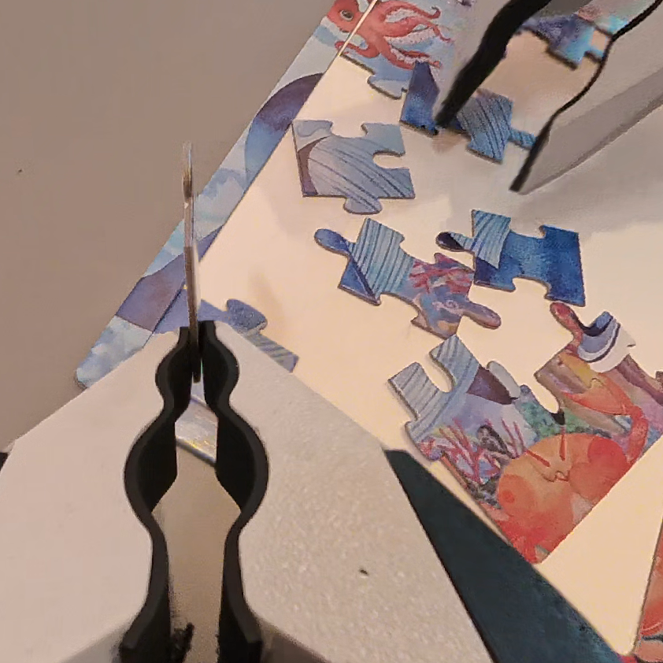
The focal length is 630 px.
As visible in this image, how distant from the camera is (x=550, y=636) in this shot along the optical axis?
0.07 m

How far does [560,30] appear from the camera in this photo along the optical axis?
1.140 ft

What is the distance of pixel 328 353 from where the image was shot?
227 millimetres

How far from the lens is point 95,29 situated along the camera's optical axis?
0.818 feet

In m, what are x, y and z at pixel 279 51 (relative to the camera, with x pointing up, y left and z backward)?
(0.115, 0.027, -0.280)

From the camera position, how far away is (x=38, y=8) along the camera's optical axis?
243mm

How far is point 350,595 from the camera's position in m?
0.07

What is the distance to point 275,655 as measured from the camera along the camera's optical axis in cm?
6.5

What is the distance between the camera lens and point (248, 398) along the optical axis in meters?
0.10

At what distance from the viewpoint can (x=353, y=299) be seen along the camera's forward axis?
24.1cm
